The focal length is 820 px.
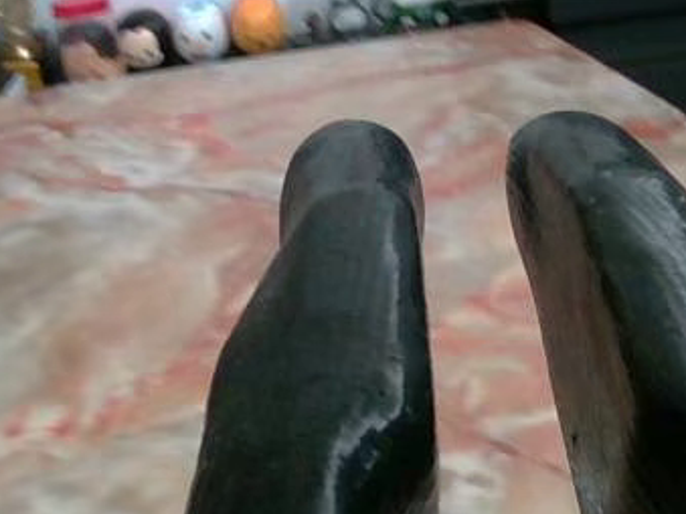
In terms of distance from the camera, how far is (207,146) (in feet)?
2.186

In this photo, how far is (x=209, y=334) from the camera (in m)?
0.430

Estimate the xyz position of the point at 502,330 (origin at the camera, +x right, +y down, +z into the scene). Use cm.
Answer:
(7.9, 3.5, 40.4)

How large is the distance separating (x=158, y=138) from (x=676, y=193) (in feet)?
2.161

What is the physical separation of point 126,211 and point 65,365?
0.177 meters

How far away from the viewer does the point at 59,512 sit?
33.4 cm

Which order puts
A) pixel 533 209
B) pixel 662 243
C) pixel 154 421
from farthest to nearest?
pixel 154 421 → pixel 533 209 → pixel 662 243

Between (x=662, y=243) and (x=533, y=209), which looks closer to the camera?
(x=662, y=243)

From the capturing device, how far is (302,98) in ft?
2.495

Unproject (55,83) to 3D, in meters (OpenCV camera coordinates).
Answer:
(-0.502, -0.304, 1.430)

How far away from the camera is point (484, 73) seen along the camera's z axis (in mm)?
772

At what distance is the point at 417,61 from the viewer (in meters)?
0.830

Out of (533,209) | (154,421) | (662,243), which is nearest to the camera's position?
(662,243)

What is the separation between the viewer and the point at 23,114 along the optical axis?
2.658ft

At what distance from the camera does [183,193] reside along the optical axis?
58.8 centimetres

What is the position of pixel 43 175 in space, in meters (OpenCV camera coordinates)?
(-0.235, -0.065, 0.651)

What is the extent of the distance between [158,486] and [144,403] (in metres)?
0.054

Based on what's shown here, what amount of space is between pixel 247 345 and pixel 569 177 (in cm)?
3.6

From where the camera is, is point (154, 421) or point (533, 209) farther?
point (154, 421)

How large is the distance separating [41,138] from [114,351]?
37.8 centimetres

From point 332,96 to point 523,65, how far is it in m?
0.188

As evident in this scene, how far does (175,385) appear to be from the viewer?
0.396 m
